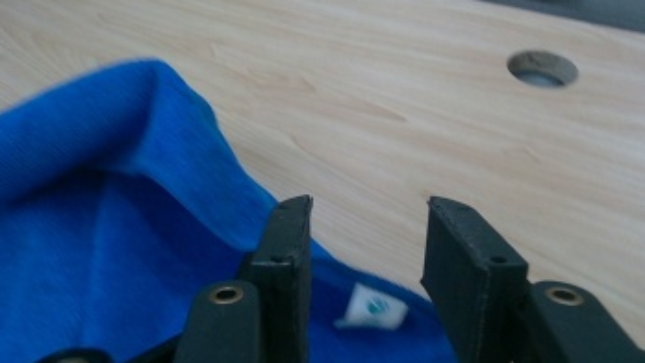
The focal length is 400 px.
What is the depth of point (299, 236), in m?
0.084
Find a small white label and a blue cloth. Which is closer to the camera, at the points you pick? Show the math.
Small white label: pixel (377, 310), depth ≈ 17.4 cm
Blue cloth: pixel (108, 208), depth ≈ 20.9 cm
Comparison: 17.4 < 20.9
Answer: small white label
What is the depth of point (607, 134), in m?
0.249
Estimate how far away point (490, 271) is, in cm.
7.2
